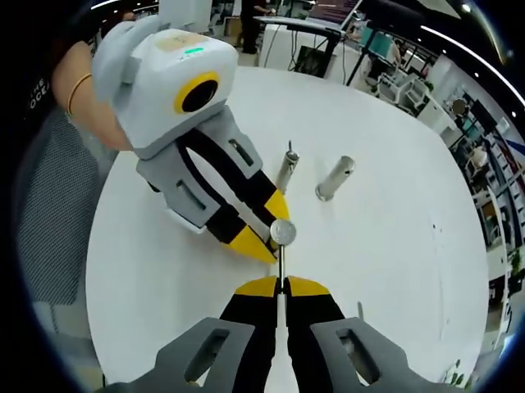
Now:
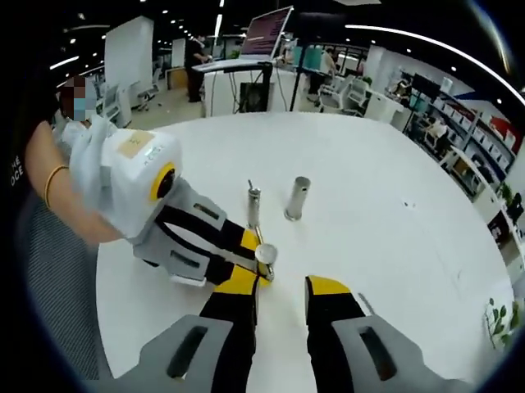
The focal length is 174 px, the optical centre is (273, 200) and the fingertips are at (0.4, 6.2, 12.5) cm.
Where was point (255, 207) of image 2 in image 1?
[287, 173]
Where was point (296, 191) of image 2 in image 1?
[337, 171]
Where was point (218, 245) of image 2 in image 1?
[239, 195]
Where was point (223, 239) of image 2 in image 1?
[247, 191]
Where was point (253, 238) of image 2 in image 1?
[281, 203]
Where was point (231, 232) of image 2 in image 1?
[260, 186]
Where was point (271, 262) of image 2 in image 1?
[285, 244]
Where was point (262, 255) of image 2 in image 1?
[277, 233]
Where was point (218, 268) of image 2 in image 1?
[225, 220]
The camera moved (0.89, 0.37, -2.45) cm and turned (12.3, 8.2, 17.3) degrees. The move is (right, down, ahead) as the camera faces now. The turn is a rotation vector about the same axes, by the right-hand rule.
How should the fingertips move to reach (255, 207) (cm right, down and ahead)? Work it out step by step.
In image 1: (287, 173)
Lens distortion: small
Without the rotation = (287, 173) rotated by (-12.3, -8.2, -17.3) degrees = (259, 211)
Shift in x = 259 - 255 = 4 px, too small to triangulate
Estimated depth ~ 19.9 cm
Right of the camera = (x - centre x) * depth / focal length = (255 - 273) * 19.9 / 174 = -2.1 cm
Down from the camera = (y - centre y) * depth / focal length = (207 - 200) * 19.9 / 174 = 0.8 cm
From the fingertips = (right, down, depth) - fingertips = (-2.1, 0.8, 19.9) - (0.4, 6.2, 12.5) = (-2.5, -5.4, 7.4) cm
Between the fingers? no
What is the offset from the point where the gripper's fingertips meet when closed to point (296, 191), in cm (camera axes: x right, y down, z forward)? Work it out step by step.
In image 1: (337, 171)
Lens distortion: small
Without the rotation = (337, 171) rotated by (-12.3, -8.2, -17.3) degrees = (304, 195)
Shift in x = 304 - 296 = 8 px, too small to triangulate
Estimated depth ~ 21.1 cm
Right of the camera = (x - centre x) * depth / focal length = (296 - 273) * 21.1 / 174 = 2.8 cm
Down from the camera = (y - centre y) * depth / focal length = (191 - 200) * 21.1 / 174 = -1.1 cm
From the fingertips = (right, down, depth) - fingertips = (2.8, -1.1, 21.1) - (0.4, 6.2, 12.5) = (2.4, -7.3, 8.6) cm
Between the fingers? no
